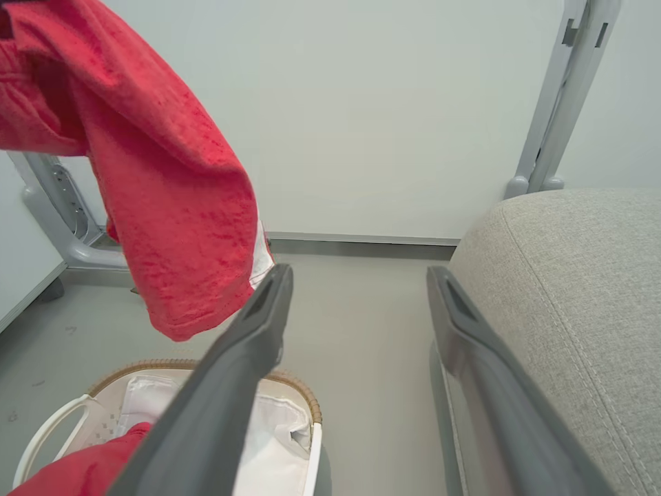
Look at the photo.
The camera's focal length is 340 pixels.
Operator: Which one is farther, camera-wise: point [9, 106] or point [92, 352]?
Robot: point [92, 352]
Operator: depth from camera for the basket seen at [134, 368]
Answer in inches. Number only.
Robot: 17.5
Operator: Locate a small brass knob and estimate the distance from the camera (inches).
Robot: No small brass knob in this image.
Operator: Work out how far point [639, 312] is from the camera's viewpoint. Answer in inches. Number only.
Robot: 9.1
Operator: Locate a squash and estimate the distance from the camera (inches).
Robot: Can't see any squash.
